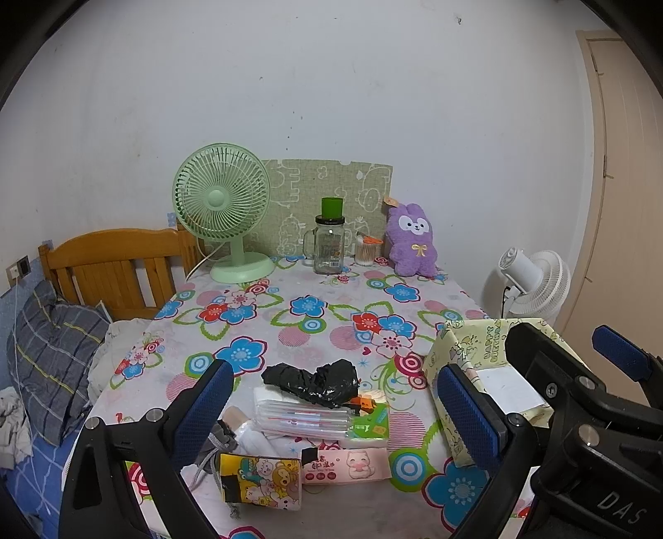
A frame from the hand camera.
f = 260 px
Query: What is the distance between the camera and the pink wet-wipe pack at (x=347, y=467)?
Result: 210 mm
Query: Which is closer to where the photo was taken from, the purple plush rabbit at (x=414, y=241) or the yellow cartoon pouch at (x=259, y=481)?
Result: the yellow cartoon pouch
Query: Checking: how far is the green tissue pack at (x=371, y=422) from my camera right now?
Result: 250 mm
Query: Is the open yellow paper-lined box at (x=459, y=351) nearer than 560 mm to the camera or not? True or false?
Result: true
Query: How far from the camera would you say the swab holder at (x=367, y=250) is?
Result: 684 mm
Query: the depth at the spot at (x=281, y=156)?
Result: 624 mm
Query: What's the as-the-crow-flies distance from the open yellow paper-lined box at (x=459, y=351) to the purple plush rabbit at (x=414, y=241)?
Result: 449 mm
